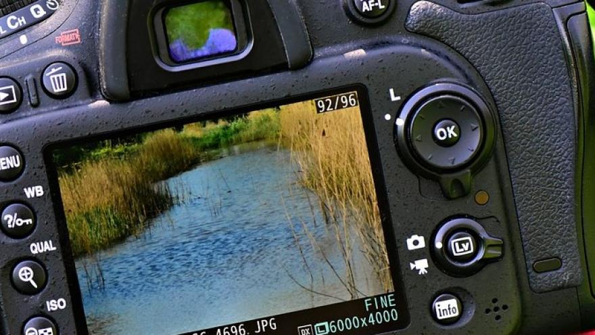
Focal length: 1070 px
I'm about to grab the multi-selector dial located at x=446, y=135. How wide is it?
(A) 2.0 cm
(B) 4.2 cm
A
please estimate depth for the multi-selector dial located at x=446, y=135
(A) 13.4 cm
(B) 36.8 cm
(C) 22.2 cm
C
